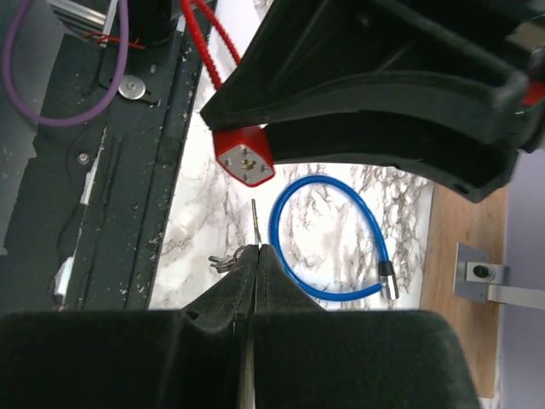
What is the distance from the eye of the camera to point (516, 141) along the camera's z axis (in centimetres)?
11.2

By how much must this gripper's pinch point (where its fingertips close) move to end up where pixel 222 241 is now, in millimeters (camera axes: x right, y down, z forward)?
(-61, 26, 282)

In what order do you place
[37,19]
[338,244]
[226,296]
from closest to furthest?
[226,296]
[37,19]
[338,244]

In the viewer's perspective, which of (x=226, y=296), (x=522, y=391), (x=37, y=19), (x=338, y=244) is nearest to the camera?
(x=226, y=296)

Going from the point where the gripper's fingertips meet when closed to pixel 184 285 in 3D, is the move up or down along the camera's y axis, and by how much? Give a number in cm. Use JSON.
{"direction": "down", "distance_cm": 7.5}

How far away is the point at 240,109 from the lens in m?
0.145

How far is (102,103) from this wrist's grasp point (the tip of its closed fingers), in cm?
25.3

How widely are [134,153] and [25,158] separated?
0.107 meters

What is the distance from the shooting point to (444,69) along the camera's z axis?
99 millimetres

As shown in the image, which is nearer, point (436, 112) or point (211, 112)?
point (436, 112)

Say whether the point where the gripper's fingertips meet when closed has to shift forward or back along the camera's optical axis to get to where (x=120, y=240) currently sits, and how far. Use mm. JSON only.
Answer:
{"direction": "forward", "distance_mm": 229}

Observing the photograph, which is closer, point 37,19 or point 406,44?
point 406,44

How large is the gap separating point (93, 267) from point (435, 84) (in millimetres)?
377

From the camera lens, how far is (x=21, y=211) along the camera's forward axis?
0.335 meters

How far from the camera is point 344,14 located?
0.126 metres

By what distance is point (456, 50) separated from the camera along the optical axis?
0.299 feet

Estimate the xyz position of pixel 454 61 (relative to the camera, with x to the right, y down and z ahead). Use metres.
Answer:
(0.051, -0.041, 0.094)

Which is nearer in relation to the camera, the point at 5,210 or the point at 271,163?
the point at 271,163

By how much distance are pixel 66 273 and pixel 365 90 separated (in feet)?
1.185

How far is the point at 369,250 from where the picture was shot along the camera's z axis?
544 mm

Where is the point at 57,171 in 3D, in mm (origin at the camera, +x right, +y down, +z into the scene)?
(-231, -37, 353)

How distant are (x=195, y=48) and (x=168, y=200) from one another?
0.701 feet

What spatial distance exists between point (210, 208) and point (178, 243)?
60 millimetres

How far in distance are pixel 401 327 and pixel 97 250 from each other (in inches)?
15.53

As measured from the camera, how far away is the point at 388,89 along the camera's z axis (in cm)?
10.3

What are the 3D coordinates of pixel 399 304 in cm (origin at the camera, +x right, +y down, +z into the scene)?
(21.2, 16.6, 56.3)

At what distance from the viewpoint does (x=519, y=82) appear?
8.3 cm
